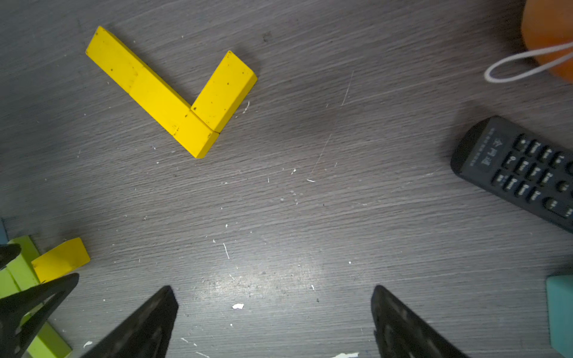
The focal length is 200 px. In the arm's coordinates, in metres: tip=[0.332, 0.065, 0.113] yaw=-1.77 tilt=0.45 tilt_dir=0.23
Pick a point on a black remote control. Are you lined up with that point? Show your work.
Black remote control: at (508, 160)
Spot straight below the gripper: (299, 230)
Gap right in the picture: about 0.147 m
Gap up in the picture: about 0.061 m
Picture right, in the arm's axes = (cos(yaw), sin(yaw)) = (cos(-1.77), sin(-1.77)) = (-0.198, -0.980)
Picture up, in the arm's axes = (-sin(yaw), cos(yaw)) = (0.980, -0.198)
Move = gap right * picture right + gap up * picture up = 0.147 * (-0.198, -0.980) + 0.061 * (0.980, -0.198) = (0.031, -0.156) m
Goal = tip + move = (0.332, 0.065) + (0.031, -0.156) = (0.363, -0.091) m
Distance to move = sqrt(0.031^2 + (-0.156)^2) = 0.159 m
Lined up (within 0.02 m)? 0.159 >= 0.02, so no
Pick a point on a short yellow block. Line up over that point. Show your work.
Short yellow block: at (110, 54)
Spot straight below the gripper: (299, 230)
Gap right in the picture: about -0.184 m
Gap up in the picture: about 0.160 m
Picture right, in the arm's axes = (cos(yaw), sin(yaw)) = (cos(-1.77), sin(-1.77)) = (-0.198, -0.980)
Picture up, in the arm's axes = (-sin(yaw), cos(yaw)) = (0.980, -0.198)
Move = gap right * picture right + gap up * picture up = -0.184 * (-0.198, -0.980) + 0.160 * (0.980, -0.198) = (0.193, 0.149) m
Goal = tip + move = (0.332, 0.065) + (0.193, 0.149) = (0.525, 0.214) m
Distance to move = sqrt(0.193^2 + 0.149^2) = 0.244 m
Lined up to begin with (within 0.02 m)? 0.244 >= 0.02, so no
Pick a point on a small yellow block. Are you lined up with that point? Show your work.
Small yellow block: at (229, 85)
Spot straight below the gripper: (299, 230)
Gap right in the picture: about -0.062 m
Gap up in the picture: about 0.124 m
Picture right, in the arm's axes = (cos(yaw), sin(yaw)) = (cos(-1.77), sin(-1.77)) = (-0.198, -0.980)
Picture up, in the arm's axes = (-sin(yaw), cos(yaw)) = (0.980, -0.198)
Move = gap right * picture right + gap up * picture up = -0.062 * (-0.198, -0.980) + 0.124 * (0.980, -0.198) = (0.134, 0.036) m
Goal = tip + move = (0.332, 0.065) + (0.134, 0.036) = (0.466, 0.101) m
Distance to move = sqrt(0.134^2 + 0.036^2) = 0.139 m
Lined up (within 0.02 m)? 0.139 >= 0.02, so no
